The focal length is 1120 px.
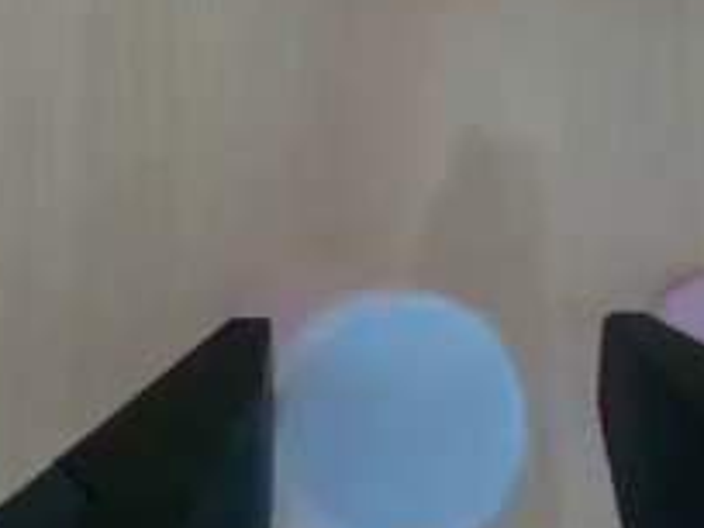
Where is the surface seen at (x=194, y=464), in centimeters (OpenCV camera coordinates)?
(-1.1, 1.3, 7.5)

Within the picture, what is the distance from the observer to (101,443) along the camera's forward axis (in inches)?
3.07

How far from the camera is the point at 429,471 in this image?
0.114 meters

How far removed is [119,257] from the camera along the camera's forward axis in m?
0.168

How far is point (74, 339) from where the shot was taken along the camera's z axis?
0.168 metres

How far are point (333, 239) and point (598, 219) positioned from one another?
4.3 centimetres

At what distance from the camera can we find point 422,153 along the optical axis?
0.175 metres

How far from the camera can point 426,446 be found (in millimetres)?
114

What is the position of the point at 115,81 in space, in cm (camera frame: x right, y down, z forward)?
(-3.6, -2.8, 16.7)

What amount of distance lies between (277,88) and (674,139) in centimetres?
6.5

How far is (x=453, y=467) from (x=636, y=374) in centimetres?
2.5

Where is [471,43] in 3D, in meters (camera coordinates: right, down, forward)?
(0.019, -0.035, 0.175)

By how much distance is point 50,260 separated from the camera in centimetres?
16.7

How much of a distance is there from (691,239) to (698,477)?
102 millimetres

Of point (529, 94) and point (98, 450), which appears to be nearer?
point (98, 450)

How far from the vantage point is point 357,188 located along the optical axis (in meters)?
0.173

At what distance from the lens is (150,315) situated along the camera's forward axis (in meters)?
0.169

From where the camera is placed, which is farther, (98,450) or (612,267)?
(612,267)

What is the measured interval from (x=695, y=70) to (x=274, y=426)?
0.109 m

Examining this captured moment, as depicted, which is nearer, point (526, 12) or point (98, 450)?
point (98, 450)
